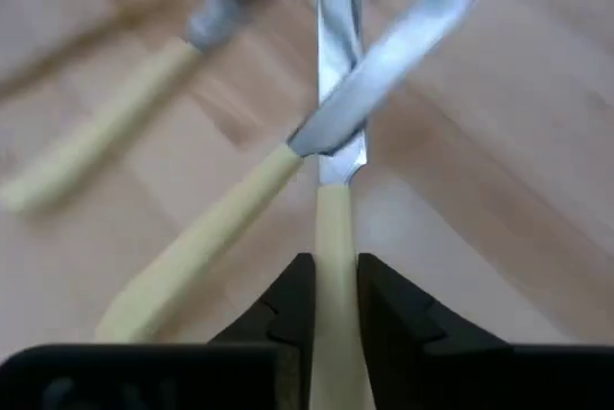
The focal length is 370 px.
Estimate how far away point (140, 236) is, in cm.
15.7
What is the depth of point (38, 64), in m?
0.193
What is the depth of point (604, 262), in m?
0.137
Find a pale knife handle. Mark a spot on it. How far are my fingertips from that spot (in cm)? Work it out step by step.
Where the fingertips would meet: at (340, 269), depth ~ 10.9 cm
Pale knife handle: at (42, 183), depth ~ 17.0 cm
Forward = object depth - fingertip depth = 17.0 - 10.9 = 6.1 cm
Right of the fingertips ~ -13.2 cm
Down from the fingertips ~ -2.9 cm
Distance = sqrt(forward**2 + right**2 + down**2) = sqrt(6.1**2 + (-13.2)**2 + (-2.9)**2) = 14.8 cm
